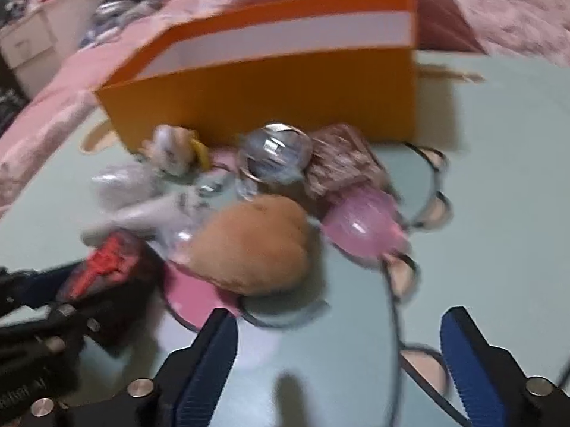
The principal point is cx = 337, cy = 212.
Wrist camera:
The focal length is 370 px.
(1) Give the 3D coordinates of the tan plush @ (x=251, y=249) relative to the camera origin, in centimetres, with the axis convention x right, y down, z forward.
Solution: (-3.5, 1.3, 14.5)
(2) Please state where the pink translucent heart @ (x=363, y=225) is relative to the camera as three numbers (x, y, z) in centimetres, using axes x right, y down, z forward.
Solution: (1.1, 0.3, 16.7)
